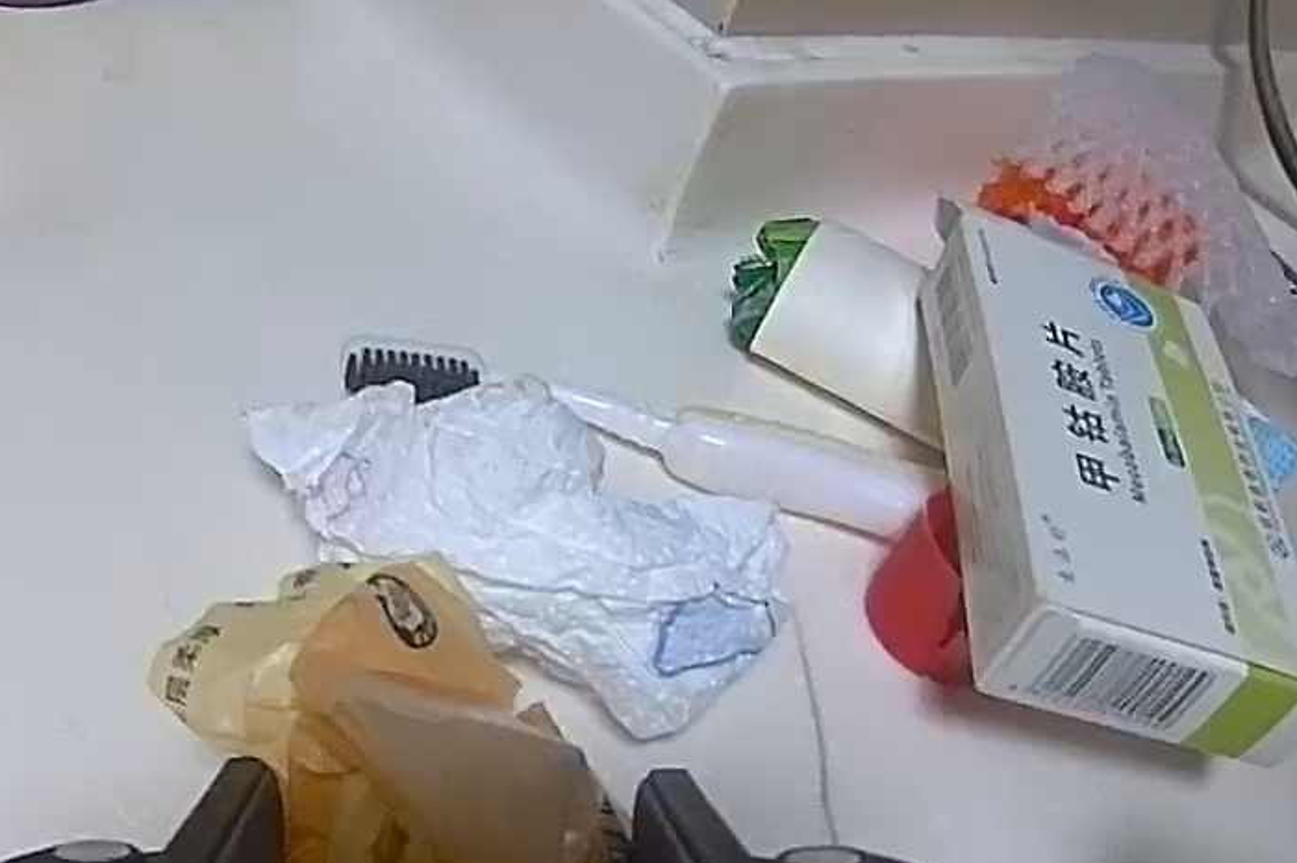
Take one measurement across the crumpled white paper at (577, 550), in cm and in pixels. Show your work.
True size: about 8.6 cm
Edge pixels: (329, 406), (758, 656)
Size in pixels = sqrt((758 - 329)^2 + (656 - 406)^2) = 497 px
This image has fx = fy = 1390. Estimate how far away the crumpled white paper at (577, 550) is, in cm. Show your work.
Distance from the camera = focal length * true size / size in pixels = 1390 * 8.6 / 497 = 24.1 cm
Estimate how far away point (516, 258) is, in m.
0.35
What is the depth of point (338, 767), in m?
0.15
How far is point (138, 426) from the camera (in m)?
0.27
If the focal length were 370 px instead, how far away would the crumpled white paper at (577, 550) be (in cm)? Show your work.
Distance from the camera = focal length * true size / size in pixels = 370 * 8.6 / 497 = 6.4 cm
